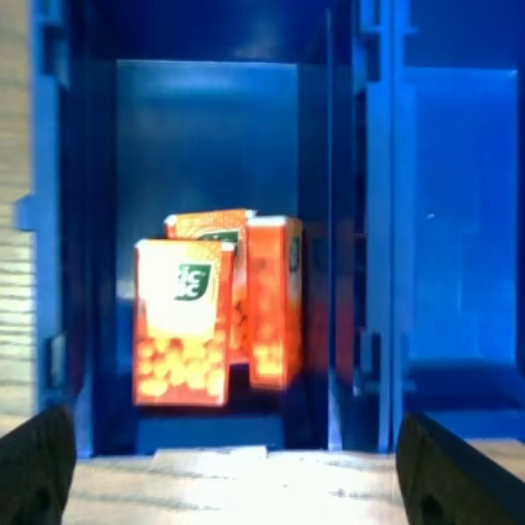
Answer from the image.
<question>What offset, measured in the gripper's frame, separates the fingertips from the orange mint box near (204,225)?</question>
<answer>0.5 in left / 0.1 in up / 4.2 in forward.</answer>
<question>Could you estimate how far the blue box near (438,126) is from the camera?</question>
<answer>8.5 in.</answer>
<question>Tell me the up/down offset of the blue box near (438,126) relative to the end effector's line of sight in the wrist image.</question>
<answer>1.4 in up.</answer>
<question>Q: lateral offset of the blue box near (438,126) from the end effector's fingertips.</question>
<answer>3.6 in right.</answer>
